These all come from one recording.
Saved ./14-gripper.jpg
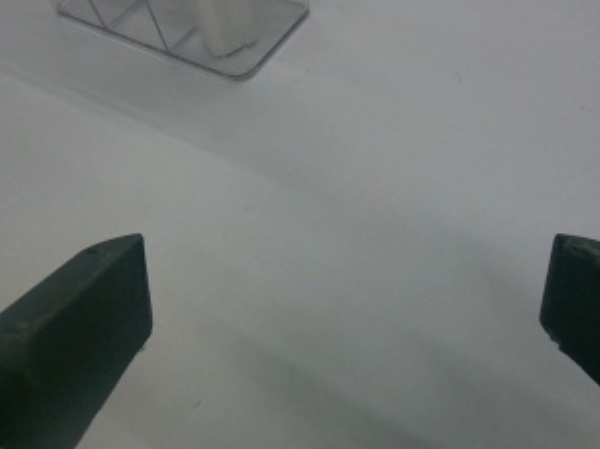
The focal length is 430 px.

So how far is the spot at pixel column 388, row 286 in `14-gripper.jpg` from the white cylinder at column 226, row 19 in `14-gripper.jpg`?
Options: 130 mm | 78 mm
130 mm
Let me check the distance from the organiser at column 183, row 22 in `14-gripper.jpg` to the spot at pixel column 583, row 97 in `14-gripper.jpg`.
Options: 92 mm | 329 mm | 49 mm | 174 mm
174 mm
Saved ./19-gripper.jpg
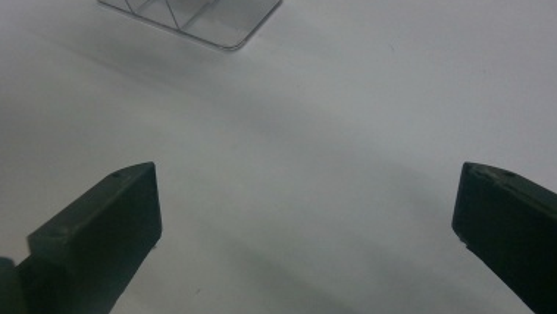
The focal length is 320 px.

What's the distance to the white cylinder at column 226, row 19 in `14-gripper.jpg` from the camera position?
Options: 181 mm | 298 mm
181 mm
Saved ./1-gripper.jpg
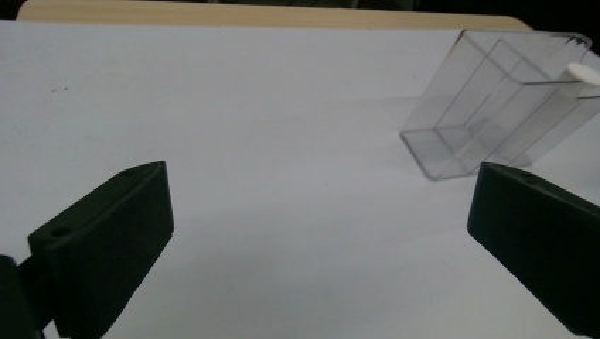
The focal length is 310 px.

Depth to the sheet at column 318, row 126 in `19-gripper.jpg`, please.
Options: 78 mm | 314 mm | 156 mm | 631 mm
156 mm
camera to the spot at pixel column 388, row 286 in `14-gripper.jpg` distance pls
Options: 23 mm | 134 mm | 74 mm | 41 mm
134 mm
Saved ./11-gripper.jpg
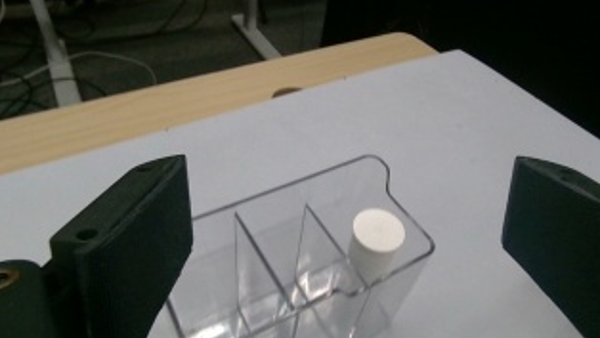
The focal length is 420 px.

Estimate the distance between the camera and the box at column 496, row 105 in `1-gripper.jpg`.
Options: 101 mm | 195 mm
195 mm
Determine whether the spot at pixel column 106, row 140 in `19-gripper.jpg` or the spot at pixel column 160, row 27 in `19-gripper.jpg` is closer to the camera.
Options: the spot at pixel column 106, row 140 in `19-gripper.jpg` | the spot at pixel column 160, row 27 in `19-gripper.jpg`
the spot at pixel column 106, row 140 in `19-gripper.jpg`
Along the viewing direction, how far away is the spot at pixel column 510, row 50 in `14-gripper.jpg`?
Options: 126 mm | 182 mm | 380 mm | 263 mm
182 mm
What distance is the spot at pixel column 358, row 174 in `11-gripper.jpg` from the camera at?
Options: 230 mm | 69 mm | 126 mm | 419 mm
230 mm
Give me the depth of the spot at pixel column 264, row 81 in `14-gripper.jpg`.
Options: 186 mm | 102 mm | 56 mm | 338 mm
186 mm
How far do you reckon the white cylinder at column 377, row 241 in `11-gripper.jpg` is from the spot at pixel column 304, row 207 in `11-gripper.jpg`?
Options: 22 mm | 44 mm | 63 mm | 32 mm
44 mm
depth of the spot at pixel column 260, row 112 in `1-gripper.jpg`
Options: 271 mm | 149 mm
271 mm
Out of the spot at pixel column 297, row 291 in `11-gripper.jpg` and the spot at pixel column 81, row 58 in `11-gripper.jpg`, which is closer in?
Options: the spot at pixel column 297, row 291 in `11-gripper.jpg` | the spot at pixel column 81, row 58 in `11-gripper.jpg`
the spot at pixel column 297, row 291 in `11-gripper.jpg`
